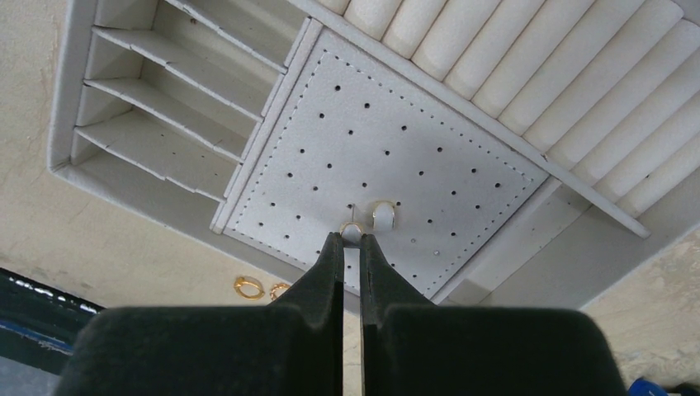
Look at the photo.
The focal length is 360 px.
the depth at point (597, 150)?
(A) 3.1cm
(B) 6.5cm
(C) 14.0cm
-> (C)
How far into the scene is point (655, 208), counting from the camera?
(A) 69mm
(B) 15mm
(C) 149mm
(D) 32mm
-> (C)
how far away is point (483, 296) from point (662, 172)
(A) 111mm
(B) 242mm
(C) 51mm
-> (A)
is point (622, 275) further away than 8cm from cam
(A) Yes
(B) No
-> (A)
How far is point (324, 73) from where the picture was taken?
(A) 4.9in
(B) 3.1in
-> (A)
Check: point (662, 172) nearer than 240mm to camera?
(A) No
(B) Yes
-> (B)
